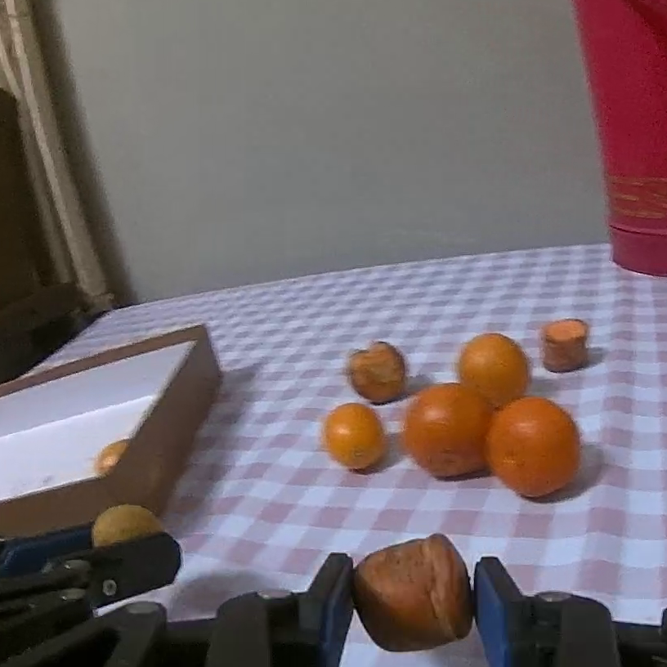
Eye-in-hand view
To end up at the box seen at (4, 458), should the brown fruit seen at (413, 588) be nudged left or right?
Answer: Left
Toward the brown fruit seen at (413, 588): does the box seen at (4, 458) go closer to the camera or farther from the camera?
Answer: Closer
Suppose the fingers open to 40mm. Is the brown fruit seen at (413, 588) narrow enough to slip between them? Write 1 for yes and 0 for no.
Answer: 1
